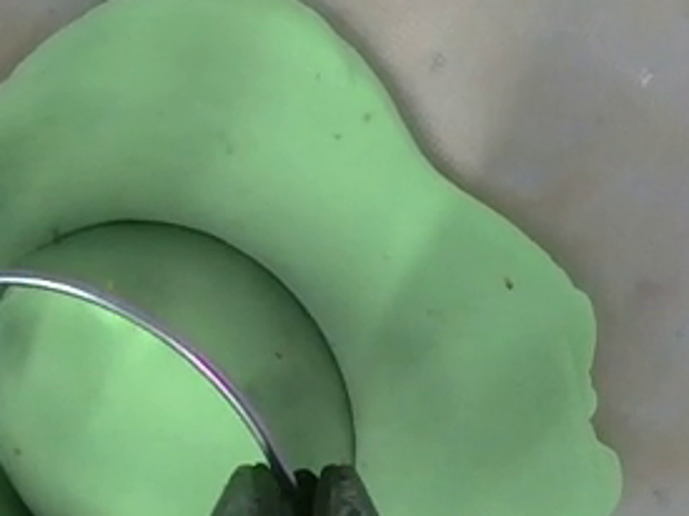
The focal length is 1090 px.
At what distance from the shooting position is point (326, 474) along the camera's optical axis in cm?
13.5

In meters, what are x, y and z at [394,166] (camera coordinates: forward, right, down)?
(0.149, 0.007, -0.012)

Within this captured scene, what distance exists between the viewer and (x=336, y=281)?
156 millimetres

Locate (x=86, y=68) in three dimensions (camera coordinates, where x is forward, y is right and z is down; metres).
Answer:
(0.154, -0.036, -0.026)

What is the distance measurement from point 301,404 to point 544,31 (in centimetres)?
5.9

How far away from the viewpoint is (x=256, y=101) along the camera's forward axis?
150 millimetres

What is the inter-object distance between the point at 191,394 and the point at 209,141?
0.129 ft

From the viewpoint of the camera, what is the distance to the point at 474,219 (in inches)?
5.87

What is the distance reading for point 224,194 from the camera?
6.12 inches

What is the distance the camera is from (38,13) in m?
0.161

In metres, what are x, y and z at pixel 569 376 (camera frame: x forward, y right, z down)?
(0.152, 0.032, 0.017)

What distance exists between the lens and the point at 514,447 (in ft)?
0.513

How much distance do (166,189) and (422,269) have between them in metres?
0.039

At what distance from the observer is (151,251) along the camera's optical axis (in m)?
0.152

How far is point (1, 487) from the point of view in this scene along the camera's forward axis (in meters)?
0.175
